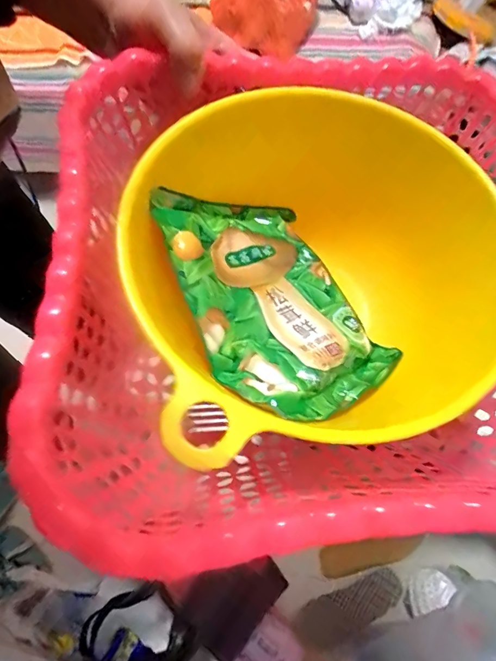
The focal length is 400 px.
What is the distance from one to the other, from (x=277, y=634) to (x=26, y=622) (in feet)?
1.451

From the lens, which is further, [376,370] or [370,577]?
[370,577]

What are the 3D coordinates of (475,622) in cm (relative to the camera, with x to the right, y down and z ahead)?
(35.4, 45.4, 61.7)

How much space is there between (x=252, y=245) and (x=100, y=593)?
72.6cm

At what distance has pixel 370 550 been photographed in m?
0.801

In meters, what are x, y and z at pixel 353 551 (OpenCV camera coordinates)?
(0.215, 0.450, 0.807)

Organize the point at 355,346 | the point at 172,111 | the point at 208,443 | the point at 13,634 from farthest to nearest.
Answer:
the point at 13,634 > the point at 172,111 > the point at 355,346 > the point at 208,443

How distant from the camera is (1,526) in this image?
0.811 m

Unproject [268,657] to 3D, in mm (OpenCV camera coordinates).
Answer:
(35, 565, 684)

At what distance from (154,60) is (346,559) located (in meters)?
0.884

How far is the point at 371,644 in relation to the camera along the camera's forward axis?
25.11 inches

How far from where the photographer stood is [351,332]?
0.252m

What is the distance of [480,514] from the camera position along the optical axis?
0.558 feet

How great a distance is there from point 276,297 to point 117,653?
0.706m

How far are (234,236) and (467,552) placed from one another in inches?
34.05

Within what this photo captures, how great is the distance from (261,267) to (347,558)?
771 millimetres

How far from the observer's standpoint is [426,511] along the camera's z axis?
0.169 meters

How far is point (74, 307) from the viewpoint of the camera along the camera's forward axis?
0.196 meters

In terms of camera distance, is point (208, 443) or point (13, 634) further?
point (13, 634)

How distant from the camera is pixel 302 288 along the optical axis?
0.868ft

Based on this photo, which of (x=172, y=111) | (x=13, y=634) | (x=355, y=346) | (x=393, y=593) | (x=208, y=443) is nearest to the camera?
(x=208, y=443)

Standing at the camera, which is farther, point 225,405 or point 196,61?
point 196,61

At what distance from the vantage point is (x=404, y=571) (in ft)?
2.531
